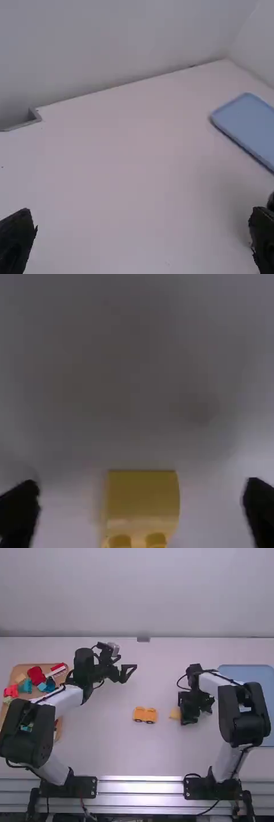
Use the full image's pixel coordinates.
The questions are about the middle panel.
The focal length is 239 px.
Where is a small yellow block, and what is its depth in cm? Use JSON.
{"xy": [141, 502], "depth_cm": 10.0}
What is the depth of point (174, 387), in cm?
8.3
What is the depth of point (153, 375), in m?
0.079
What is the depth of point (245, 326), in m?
0.073
